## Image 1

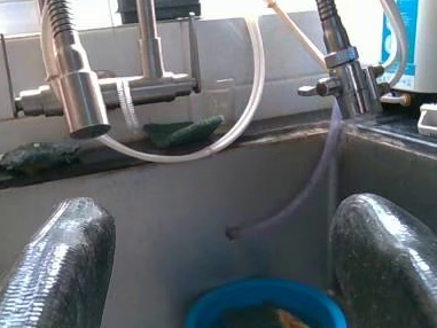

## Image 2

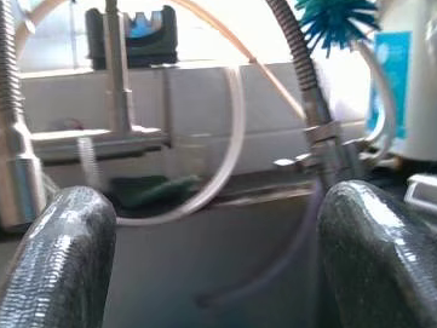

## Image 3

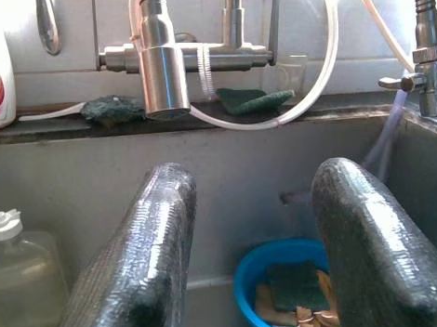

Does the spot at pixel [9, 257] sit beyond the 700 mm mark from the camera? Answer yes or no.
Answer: No.
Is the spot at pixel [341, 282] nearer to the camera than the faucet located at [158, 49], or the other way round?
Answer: The spot at pixel [341, 282].
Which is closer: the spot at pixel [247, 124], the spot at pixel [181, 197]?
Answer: The spot at pixel [181, 197].
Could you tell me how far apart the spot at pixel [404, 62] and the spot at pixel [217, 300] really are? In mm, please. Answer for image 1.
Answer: 306 mm.
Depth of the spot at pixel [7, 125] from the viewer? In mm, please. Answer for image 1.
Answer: 469 mm.
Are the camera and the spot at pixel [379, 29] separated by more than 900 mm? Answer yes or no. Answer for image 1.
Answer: No.
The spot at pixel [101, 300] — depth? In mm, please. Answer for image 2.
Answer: 88 mm.
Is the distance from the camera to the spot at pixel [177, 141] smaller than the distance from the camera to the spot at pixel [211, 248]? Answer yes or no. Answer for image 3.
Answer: Yes.
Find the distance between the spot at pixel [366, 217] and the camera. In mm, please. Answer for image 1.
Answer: 91 mm.
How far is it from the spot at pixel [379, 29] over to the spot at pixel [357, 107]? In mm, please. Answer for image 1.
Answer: 233 mm.
